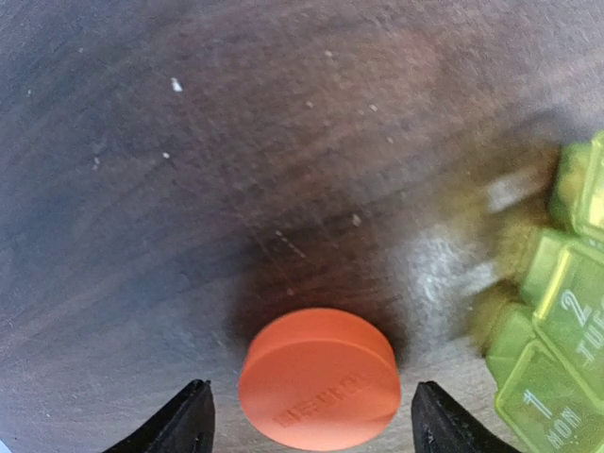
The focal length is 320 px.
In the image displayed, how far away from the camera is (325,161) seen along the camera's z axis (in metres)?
0.09

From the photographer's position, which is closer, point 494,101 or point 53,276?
point 494,101

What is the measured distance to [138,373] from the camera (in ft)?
0.37

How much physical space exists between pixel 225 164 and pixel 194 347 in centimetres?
6.7

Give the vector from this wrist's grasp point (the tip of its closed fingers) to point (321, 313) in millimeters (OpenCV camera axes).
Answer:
(2, -29, 2)

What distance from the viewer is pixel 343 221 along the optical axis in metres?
0.09

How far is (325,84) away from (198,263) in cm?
6.6

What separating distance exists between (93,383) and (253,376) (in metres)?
0.10

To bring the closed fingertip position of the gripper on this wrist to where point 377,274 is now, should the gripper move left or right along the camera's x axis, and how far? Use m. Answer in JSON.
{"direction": "right", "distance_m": 0.019}

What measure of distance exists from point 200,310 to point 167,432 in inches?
1.80

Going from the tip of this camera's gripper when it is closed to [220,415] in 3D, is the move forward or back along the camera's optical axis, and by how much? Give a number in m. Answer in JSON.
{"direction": "forward", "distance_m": 0.023}

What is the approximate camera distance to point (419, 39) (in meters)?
0.07

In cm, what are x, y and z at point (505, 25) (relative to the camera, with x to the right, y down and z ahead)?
(6.0, -6.5, 7.1)

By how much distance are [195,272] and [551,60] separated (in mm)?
137

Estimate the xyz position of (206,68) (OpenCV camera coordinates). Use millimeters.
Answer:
(-30, -49, 80)

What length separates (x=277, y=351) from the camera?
0.274 ft

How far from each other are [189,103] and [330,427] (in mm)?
109

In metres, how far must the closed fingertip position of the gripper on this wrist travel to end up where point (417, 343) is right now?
0.04

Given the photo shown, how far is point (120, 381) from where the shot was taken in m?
0.12

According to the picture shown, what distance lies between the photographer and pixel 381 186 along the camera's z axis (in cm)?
8.7

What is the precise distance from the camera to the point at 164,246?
96mm

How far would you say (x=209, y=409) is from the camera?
0.09 meters

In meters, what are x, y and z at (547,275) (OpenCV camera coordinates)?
(0.073, 0.012, 0.078)

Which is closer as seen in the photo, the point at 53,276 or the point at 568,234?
the point at 568,234
